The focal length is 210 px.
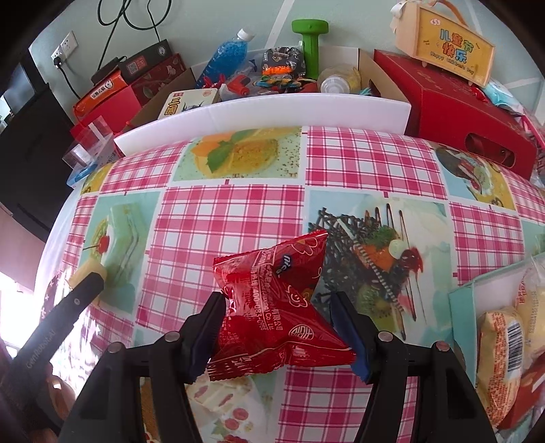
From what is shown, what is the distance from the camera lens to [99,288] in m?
0.130

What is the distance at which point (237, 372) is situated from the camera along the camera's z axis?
3.26 inches

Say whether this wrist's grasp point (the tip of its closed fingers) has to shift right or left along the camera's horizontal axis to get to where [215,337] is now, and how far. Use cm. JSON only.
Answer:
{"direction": "left", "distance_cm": 2.9}

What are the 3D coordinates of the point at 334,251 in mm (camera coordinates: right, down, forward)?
(38, 8, 135)

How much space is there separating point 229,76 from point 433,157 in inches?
15.67

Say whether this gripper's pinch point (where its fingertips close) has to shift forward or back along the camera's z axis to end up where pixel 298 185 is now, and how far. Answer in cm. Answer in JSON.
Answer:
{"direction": "forward", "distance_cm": 2.3}

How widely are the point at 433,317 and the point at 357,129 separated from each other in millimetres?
190

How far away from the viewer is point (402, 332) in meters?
0.108

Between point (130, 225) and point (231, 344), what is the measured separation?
0.157m

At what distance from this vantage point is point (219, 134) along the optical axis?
19.4 centimetres

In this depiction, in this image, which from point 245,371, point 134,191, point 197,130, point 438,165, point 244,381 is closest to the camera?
point 245,371

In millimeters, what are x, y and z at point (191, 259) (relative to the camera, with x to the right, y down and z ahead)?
(-63, 14, 147)

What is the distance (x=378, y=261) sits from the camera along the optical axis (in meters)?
0.128

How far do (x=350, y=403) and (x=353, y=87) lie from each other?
0.375 meters

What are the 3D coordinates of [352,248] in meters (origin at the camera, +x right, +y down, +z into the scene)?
(0.050, 0.006, 0.133)

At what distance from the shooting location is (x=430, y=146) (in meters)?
0.152

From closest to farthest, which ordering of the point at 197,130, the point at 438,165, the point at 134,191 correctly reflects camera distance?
the point at 438,165, the point at 134,191, the point at 197,130

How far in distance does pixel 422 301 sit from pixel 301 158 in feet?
0.466

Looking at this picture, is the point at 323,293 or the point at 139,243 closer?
the point at 323,293

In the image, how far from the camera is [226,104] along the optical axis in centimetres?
18.8

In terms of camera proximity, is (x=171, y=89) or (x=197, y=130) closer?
(x=197, y=130)

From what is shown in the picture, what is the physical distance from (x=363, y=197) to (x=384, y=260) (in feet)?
0.160

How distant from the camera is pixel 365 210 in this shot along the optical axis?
140 millimetres

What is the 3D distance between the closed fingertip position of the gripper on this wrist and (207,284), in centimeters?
5.0

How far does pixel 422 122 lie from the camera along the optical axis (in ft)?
0.635

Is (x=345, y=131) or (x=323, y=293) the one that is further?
(x=345, y=131)

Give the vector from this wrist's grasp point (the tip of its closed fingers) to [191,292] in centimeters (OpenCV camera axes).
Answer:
(-6.2, 0.1, 0.8)
